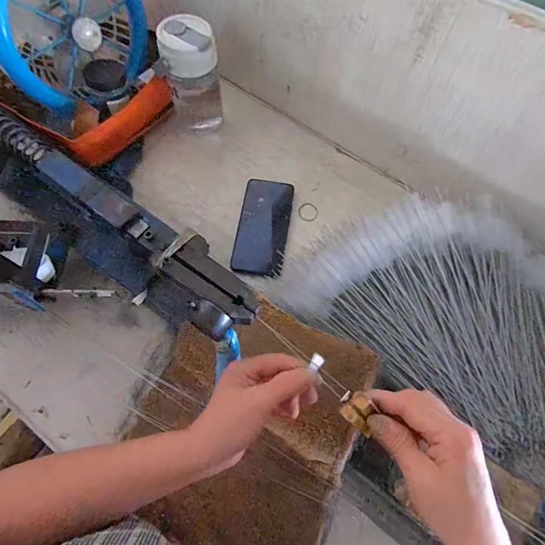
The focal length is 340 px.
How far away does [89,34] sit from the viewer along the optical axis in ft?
1.600

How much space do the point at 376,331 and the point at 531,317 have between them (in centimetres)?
21.7

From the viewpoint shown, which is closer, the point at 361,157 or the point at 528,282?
the point at 528,282

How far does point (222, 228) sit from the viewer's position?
0.530m

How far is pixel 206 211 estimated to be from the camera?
54.4 cm

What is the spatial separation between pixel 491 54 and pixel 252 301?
0.376 m

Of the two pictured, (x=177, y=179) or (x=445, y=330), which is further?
(x=177, y=179)

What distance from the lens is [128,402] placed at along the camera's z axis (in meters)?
0.439

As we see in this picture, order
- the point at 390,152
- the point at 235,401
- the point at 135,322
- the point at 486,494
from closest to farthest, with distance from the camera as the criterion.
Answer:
the point at 486,494, the point at 235,401, the point at 135,322, the point at 390,152

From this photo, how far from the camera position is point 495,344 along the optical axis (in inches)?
17.17

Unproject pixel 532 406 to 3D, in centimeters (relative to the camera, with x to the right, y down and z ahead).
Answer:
(32.5, 16.7, 42.4)

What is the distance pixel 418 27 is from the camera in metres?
0.398

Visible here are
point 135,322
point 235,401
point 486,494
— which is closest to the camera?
point 486,494

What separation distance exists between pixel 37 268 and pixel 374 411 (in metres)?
0.386

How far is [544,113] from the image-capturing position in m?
0.379

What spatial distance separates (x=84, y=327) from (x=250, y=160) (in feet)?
1.162

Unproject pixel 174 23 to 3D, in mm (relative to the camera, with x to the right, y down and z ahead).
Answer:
(-137, -347, 478)

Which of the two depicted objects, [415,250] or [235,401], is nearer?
[235,401]

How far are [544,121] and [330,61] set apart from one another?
0.944ft

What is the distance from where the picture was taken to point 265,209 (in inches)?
21.25

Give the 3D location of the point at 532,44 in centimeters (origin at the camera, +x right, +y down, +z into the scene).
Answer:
(26.5, -23.3, 34.6)

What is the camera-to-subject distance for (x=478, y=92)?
1.341ft

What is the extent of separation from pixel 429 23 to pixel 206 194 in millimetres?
366
